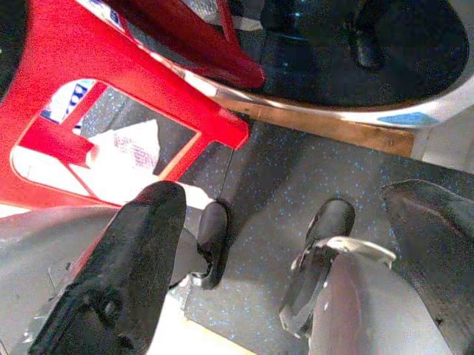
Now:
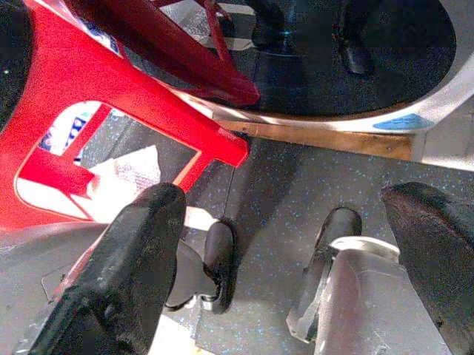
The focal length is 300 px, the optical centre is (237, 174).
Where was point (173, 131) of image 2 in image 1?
[173, 112]
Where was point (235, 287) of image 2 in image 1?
[225, 266]
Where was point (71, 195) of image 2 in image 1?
[69, 164]
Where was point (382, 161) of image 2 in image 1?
[382, 156]
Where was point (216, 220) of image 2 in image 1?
[212, 200]
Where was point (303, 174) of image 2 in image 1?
[301, 162]
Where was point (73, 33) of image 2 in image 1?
[72, 7]
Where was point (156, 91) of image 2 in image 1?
[157, 70]
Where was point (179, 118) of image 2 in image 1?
[180, 99]
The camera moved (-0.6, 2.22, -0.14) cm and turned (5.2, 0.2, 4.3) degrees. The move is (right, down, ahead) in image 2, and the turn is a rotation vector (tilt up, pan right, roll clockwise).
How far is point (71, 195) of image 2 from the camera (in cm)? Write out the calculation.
Same point in image 1: (69, 164)
Lens distortion: small
Corrected for the turn = (69, 164) rotated by (-5.2, -0.2, -4.3) degrees = (68, 204)
Shift in y = 204 - 195 = 9 px, too small to triangulate
Estimated depth ≈ 79.9 cm
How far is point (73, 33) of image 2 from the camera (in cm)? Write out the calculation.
Same point in image 1: (72, 7)
Lens distortion: small
Corrected for the turn = (72, 7) rotated by (-5.2, -0.2, -4.3) degrees = (67, 53)
Shift in y = 53 - 33 = 20 px
Pixels from centre = 53 - 174 = -121 px
Depth = (focal length × move down - pixels from centre × move ahead) / shift = (300 × 2.22 - (-121) × (-0.14)) / 20 = (666 - 16.94) / 20 = 649.06 / 20 = 32.5 cm
